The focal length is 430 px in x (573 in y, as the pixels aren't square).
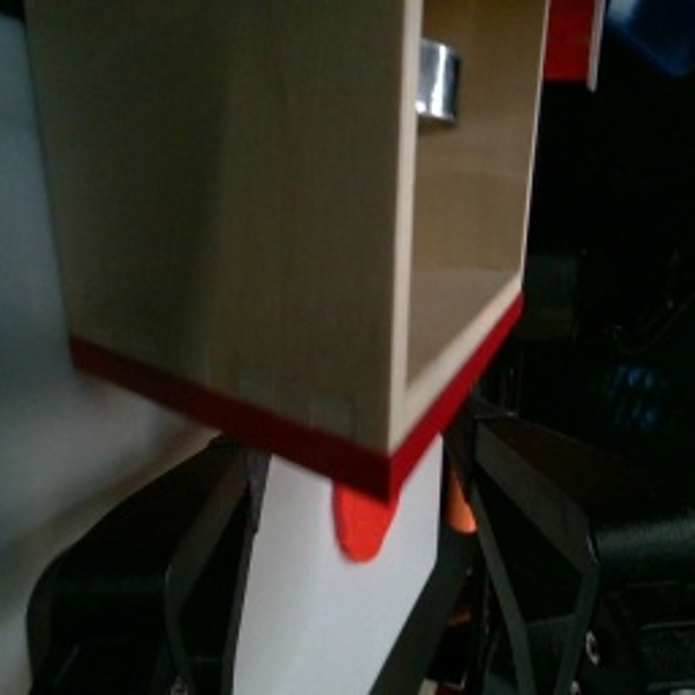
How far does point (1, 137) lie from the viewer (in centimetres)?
8.2
